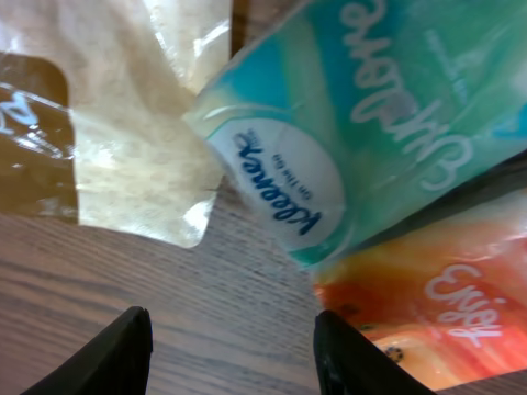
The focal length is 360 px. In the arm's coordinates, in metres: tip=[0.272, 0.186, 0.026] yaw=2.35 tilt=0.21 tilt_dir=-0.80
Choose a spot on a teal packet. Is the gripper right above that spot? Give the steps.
Teal packet: pixel (393, 92)
Spot straight below the gripper: (256, 254)
Offset right in the picture ≈ 0.030 m
Offset up in the picture ≈ 0.060 m
Picture right, in the arm's axes = (cos(yaw), sin(yaw)) = (cos(2.35), sin(2.35)) = (-0.703, 0.711)
Picture up, in the arm's axes = (-sin(yaw), cos(yaw)) = (-0.711, -0.703)
Move = offset right * picture right + offset up * picture up = 0.030 * (-0.703, 0.711) + 0.060 * (-0.711, -0.703) = (-0.064, -0.021) m
Target = tip + move = (0.272, 0.186) + (-0.064, -0.021) = (0.208, 0.165) m
Distance to move = sqrt((-0.064)^2 + (-0.021)^2) = 0.067 m
Lined up (within 0.02 m)? 0.067 >= 0.02, so no
